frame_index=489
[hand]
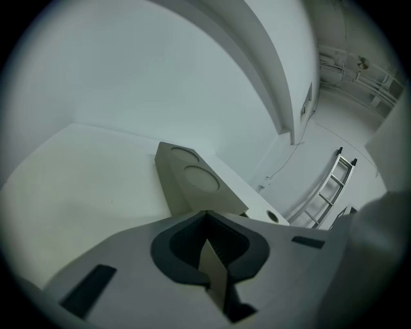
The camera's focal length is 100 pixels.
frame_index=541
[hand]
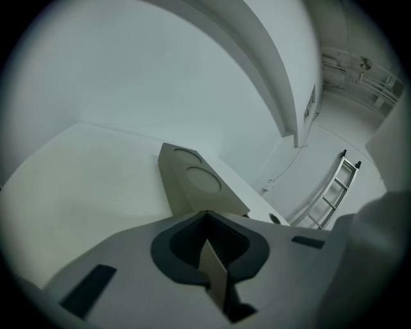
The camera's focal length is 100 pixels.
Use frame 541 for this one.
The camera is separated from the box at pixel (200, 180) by 191 millimetres.
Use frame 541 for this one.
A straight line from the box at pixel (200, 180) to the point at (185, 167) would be 42 millimetres long.
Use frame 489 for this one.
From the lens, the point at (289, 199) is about 1429 millimetres away.
